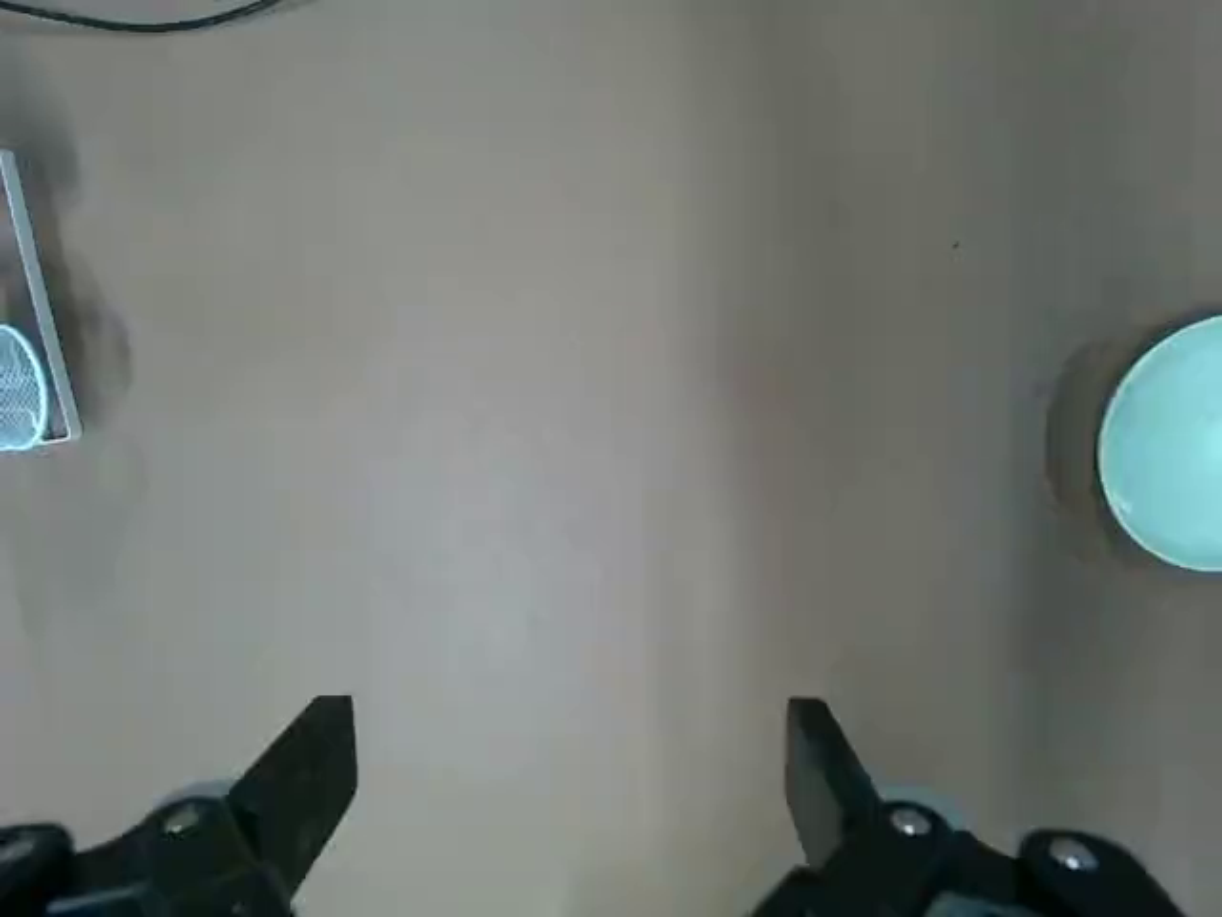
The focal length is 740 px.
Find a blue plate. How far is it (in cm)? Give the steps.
Pixel: (1159, 438)
Endpoints: (1159, 342), (1159, 556)
Size in the image = 556 - 342 = 214 px
True size: about 16.8 cm
Depth = focal length * true size / size in the image = 740 * 16.8 / 214 = 58.1 cm
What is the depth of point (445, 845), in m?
0.65
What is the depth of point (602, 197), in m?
0.57
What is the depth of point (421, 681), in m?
0.62
